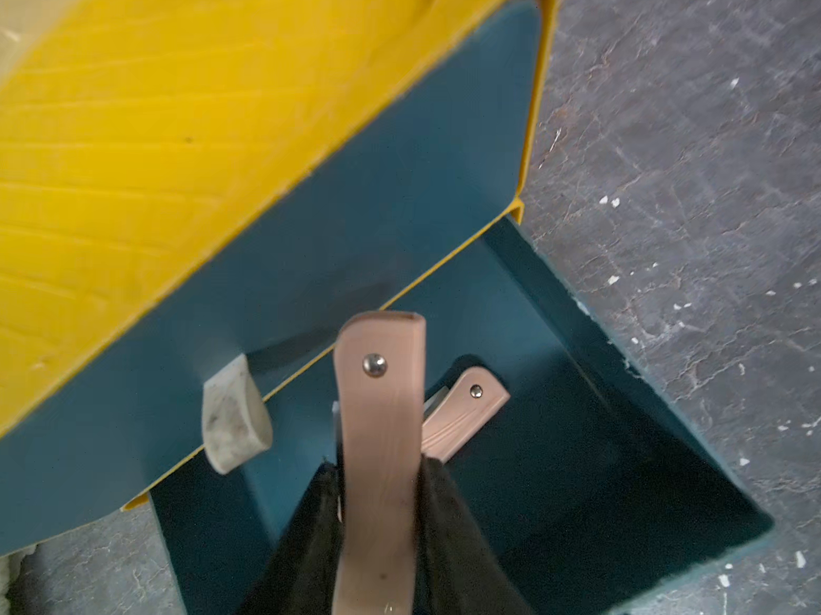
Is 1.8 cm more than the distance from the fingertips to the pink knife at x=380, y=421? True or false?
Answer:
false
